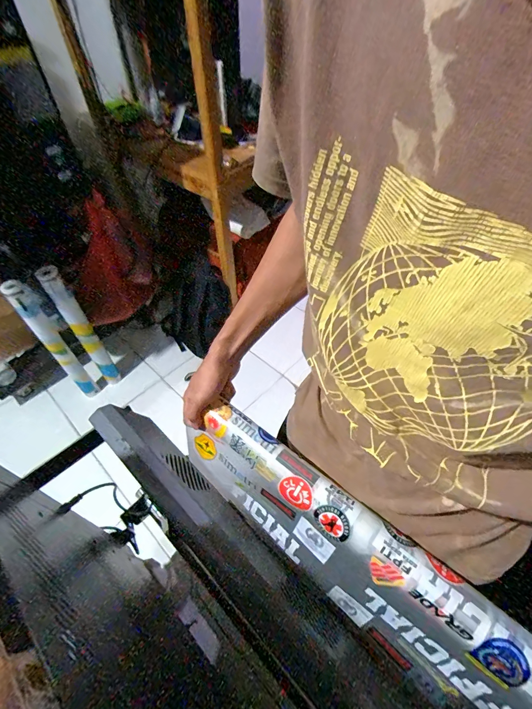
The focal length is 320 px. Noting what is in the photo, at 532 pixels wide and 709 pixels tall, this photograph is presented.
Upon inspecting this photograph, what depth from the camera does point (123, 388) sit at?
4.559 feet

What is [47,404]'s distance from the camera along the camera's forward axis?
1.445 meters

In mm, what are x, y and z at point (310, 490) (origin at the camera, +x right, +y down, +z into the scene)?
(57, 176, 418)

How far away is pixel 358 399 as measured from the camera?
0.984 ft

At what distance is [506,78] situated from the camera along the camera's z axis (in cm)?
13.6

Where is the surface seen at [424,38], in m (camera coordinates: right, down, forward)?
(0.074, -0.148, 0.152)

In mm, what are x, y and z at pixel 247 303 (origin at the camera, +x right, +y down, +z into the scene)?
(-26, -72, 456)

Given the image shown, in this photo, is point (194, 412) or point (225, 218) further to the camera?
point (225, 218)

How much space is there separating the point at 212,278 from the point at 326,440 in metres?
1.174

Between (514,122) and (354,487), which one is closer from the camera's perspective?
(514,122)

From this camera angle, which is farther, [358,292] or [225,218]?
[225,218]

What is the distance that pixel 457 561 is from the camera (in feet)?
1.278

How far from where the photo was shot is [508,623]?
0.334 meters

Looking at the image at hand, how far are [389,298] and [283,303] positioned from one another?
213 mm

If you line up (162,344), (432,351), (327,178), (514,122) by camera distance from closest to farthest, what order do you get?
(514,122)
(327,178)
(432,351)
(162,344)

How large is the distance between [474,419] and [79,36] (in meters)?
1.712

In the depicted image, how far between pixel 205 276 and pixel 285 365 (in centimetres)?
53.9

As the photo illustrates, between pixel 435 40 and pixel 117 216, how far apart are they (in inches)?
47.30

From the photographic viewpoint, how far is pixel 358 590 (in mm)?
422

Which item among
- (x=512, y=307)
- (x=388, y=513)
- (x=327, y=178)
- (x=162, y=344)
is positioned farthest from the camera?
(x=162, y=344)

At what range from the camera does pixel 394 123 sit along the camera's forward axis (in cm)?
17.8

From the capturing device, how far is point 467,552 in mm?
380

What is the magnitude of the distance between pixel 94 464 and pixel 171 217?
1.021m
